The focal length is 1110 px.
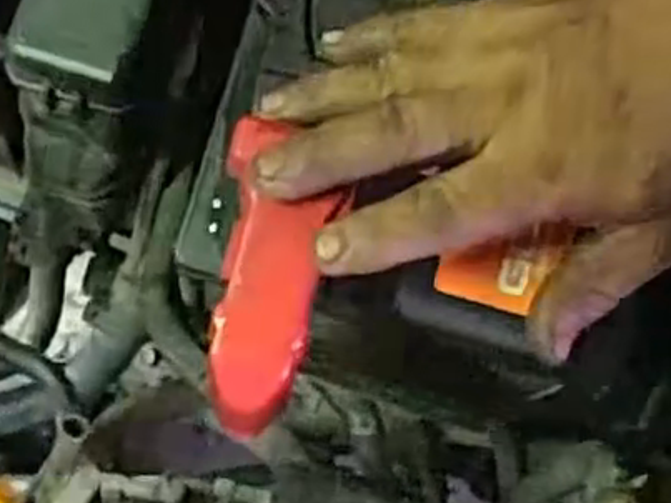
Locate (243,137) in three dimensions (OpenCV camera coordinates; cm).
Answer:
(-3.2, -4.0, 38.8)

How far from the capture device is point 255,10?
17.05 inches

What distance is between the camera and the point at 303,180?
1.175 feet

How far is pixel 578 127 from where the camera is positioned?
0.359m

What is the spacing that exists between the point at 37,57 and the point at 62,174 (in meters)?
0.074

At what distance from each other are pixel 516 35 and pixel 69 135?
204 mm

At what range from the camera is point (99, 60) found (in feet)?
1.432

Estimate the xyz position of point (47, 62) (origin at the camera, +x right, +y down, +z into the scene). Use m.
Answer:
(-0.115, -0.075, 0.436)

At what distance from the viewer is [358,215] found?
0.359m

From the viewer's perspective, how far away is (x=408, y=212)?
35.9cm

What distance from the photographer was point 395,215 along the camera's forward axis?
1.177ft

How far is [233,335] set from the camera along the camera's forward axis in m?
0.362

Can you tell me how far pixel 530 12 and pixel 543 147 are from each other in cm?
5.3

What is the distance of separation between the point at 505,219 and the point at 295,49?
4.62 inches

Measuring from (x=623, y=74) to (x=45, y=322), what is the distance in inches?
14.50

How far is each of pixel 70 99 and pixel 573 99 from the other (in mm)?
206

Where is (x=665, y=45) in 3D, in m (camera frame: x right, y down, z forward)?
(0.105, -0.066, 0.364)

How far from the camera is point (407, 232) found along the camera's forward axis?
0.359 meters
